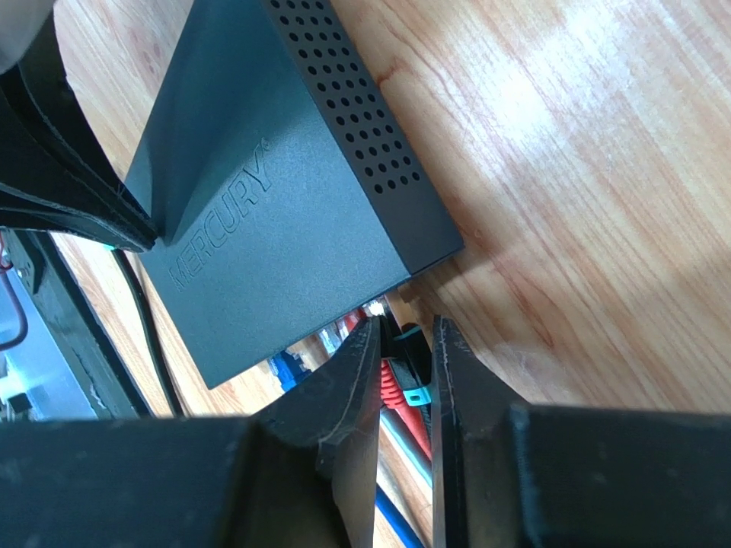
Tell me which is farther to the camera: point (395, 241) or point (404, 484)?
point (404, 484)

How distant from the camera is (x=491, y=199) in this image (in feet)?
0.417

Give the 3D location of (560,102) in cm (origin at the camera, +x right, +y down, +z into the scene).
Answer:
(4.4, -3.8, 10.6)

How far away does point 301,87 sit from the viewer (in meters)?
0.126

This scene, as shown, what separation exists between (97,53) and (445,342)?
0.801 ft

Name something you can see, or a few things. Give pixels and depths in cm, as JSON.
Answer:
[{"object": "black-and-teal plug", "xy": [413, 365], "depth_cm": 14.9}, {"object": "blue plug", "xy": [289, 365], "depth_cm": 20.1}]

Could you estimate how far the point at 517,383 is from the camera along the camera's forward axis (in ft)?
0.466

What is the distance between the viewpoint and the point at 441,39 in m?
0.122

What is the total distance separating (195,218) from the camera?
188 millimetres

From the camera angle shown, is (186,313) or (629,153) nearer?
(629,153)

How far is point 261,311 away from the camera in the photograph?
0.584 ft

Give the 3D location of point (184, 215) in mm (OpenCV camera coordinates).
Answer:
(-69, -23, 193)

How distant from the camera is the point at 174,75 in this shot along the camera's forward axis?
6.47 inches

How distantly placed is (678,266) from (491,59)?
0.208 ft

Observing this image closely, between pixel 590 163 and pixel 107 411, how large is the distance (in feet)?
1.678

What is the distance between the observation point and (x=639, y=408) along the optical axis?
0.120 metres

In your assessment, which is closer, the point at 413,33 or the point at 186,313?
the point at 413,33
